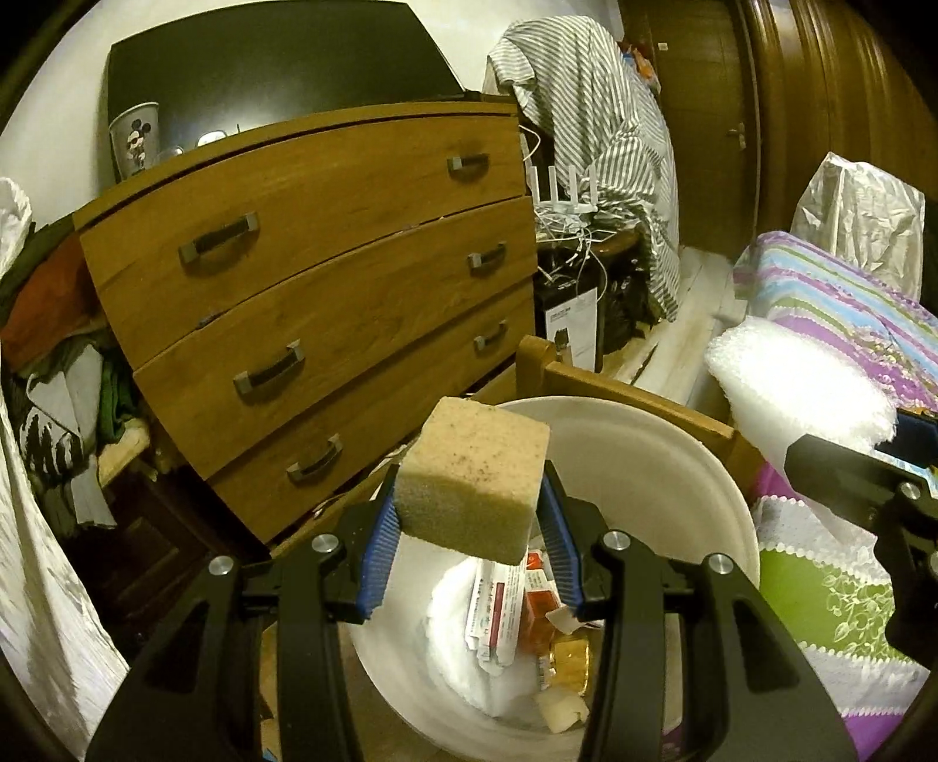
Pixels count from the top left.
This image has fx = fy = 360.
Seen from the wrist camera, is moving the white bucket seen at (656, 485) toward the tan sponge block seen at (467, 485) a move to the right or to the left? left
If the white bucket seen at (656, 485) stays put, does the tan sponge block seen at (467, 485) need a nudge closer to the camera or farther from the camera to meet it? farther
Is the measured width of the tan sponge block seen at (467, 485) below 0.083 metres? Yes
